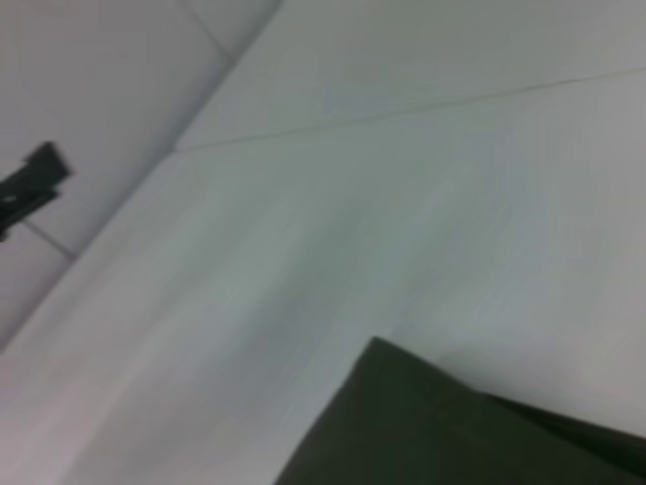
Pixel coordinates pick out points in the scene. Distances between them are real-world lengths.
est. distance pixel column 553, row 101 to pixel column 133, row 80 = 62 centimetres
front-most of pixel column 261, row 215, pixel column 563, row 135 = pixel column 563, row 135
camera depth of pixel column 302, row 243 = 48 centimetres
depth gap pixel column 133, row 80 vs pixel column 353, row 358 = 48 centimetres
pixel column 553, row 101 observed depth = 41 centimetres
